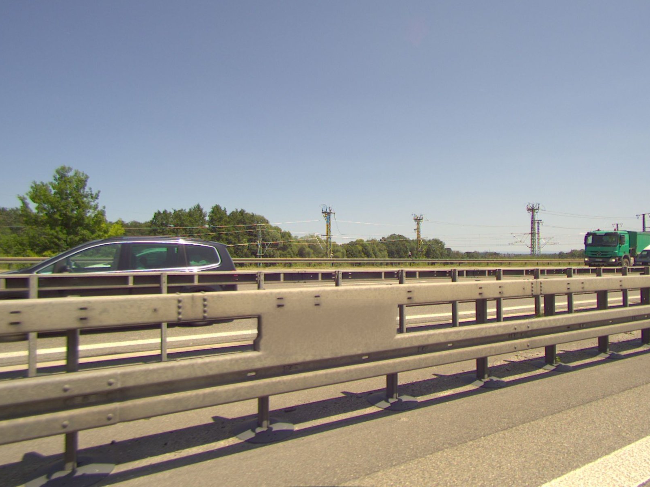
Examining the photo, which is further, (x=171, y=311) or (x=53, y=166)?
(x=53, y=166)

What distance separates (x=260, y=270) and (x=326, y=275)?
125 centimetres

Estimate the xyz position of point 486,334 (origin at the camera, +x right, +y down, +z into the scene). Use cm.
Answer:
(168, 91, 412)

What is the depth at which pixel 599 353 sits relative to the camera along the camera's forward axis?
5698mm

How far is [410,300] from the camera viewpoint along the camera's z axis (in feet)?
12.6

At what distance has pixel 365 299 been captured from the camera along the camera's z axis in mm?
3557

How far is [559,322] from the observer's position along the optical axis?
4.80m

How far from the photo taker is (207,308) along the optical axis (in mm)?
2881

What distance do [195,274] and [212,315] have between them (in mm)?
2901

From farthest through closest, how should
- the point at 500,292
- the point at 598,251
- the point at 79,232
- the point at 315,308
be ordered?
the point at 598,251 → the point at 79,232 → the point at 500,292 → the point at 315,308

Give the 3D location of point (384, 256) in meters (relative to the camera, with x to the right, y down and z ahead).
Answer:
(4.97, 1.09, 33.50)

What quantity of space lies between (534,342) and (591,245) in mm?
34762

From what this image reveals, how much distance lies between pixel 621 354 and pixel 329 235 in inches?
2178

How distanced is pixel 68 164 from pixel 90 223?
4230 mm

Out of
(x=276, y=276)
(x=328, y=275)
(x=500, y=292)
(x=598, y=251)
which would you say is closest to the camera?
(x=500, y=292)

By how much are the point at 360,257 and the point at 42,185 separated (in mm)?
22701

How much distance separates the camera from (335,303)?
134 inches

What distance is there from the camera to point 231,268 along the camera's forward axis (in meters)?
5.78

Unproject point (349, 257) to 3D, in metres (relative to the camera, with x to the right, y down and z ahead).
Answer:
(2.01, 1.13, 31.81)

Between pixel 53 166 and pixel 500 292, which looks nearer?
pixel 500 292

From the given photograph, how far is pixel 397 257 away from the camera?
34101 mm

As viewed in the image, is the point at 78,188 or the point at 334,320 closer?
the point at 334,320

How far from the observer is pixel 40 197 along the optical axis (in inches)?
1018
